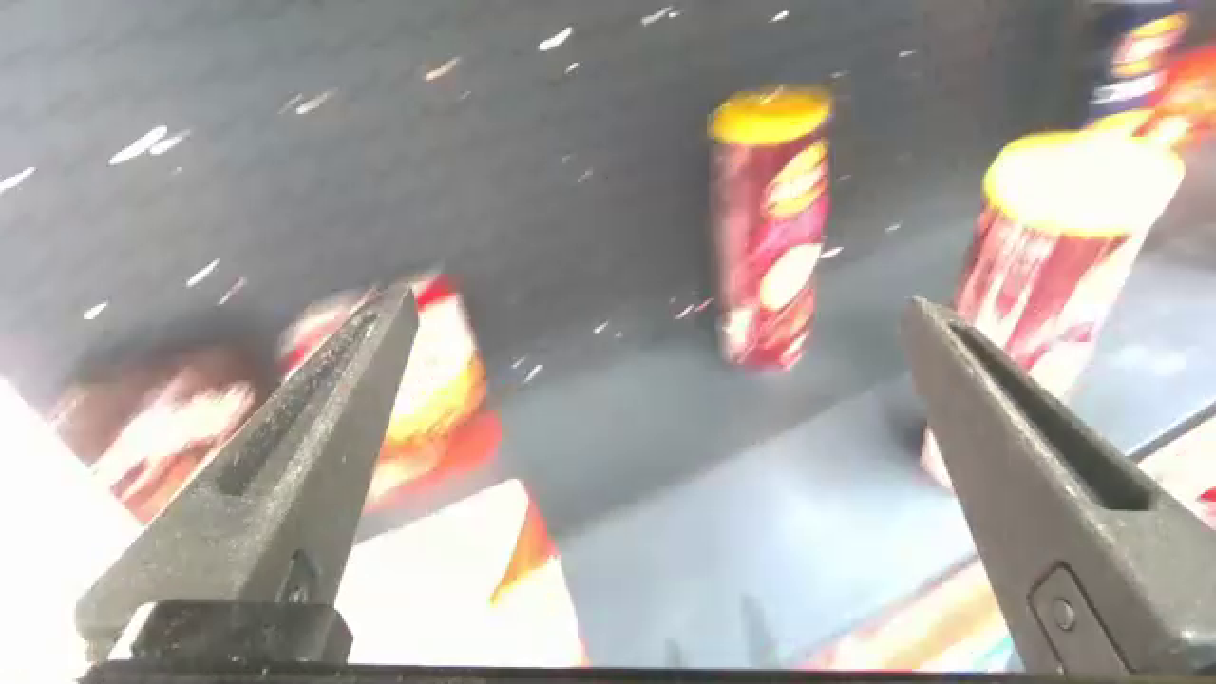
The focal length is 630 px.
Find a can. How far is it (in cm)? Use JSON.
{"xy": [766, 124], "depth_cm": 40.6}
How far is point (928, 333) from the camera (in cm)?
10.7
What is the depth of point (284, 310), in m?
0.391
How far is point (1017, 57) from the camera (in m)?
0.613
